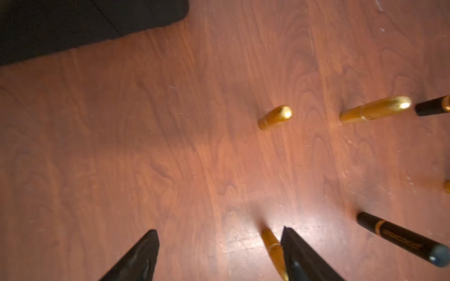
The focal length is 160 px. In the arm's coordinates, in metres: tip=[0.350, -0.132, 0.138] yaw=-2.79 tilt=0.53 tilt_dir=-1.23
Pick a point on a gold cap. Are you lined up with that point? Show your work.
Gold cap: pixel (386, 106)
Going straight down, the gripper lands at: (221, 188)
Offset right in the image: about 0.177 m
Offset up in the image: about 0.092 m
Image right, in the arm's axes = (cos(yaw), sin(yaw)) = (cos(-2.79), sin(-2.79)) = (-0.939, -0.344)
Image up, in the arm's axes = (-sin(yaw), cos(yaw)) = (0.344, -0.939)
Move = offset right * image right + offset up * image up = 0.177 * (-0.939, -0.344) + 0.092 * (0.344, -0.939) = (-0.135, -0.147) m
New position = tip + move = (0.350, -0.132) + (-0.135, -0.147) = (0.215, -0.279) m
Length of the move = sqrt((-0.135)^2 + (-0.147)^2) = 0.200 m
Lined up (within 0.02 m)? 0.200 >= 0.02, so no
